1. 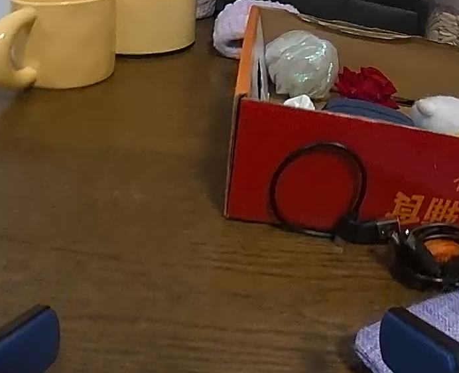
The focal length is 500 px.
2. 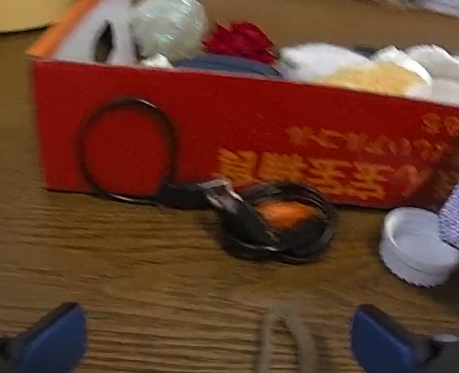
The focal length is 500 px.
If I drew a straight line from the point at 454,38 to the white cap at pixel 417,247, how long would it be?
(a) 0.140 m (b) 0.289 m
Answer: (b)
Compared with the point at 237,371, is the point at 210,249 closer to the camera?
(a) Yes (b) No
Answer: (b)
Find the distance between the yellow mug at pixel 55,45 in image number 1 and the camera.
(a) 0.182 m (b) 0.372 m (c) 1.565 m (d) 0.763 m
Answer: (b)
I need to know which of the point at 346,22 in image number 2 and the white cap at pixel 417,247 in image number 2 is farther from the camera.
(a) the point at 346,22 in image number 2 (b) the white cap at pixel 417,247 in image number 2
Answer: (a)
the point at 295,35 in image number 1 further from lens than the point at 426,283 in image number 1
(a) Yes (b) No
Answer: (a)
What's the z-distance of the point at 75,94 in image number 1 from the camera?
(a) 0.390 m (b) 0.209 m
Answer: (a)
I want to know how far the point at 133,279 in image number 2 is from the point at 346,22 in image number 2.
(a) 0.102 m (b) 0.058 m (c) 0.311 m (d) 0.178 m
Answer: (c)
